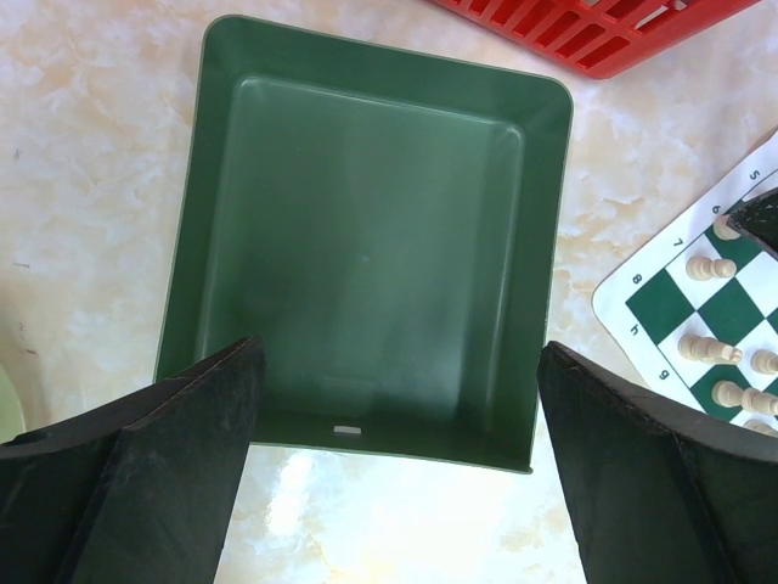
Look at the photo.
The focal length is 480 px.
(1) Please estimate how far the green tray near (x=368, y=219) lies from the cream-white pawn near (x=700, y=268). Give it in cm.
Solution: 21.5 centimeters.
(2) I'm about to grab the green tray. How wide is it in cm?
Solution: 18.3 centimeters.
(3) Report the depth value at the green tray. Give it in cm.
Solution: 28.6 centimeters.
